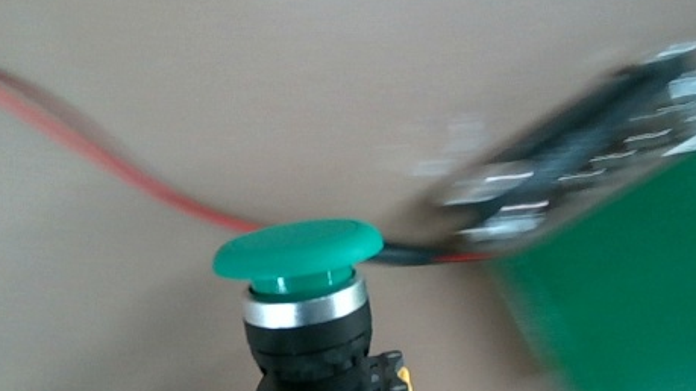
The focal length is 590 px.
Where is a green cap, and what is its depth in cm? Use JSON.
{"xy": [296, 252], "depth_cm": 13.2}
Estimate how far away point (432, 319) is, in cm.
29.4
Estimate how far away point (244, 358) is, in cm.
28.5
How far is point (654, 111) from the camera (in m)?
0.234
